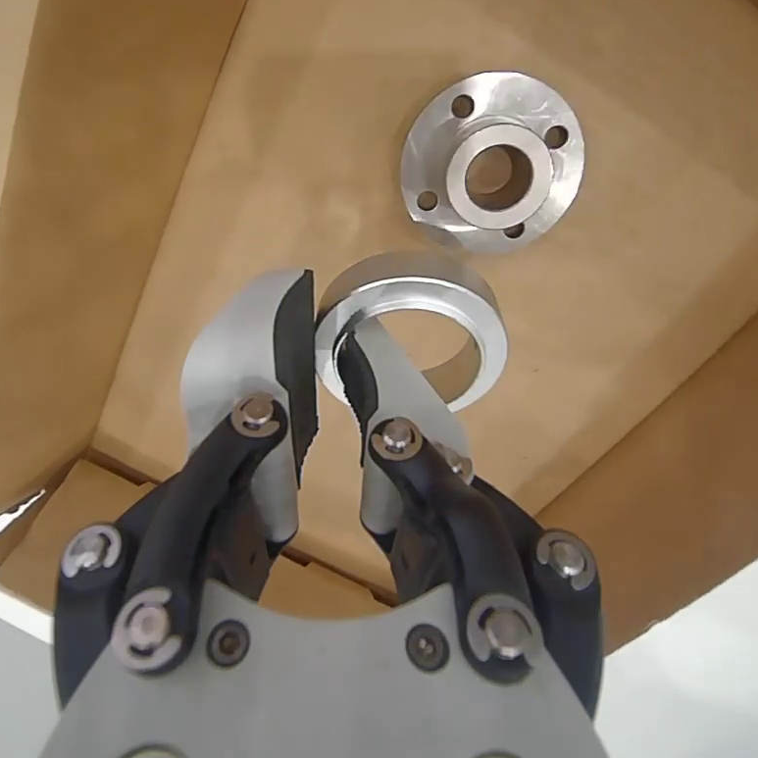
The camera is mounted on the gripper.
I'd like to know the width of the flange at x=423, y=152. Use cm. about 5.5 cm
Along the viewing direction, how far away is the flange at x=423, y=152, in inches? about 5.8 in
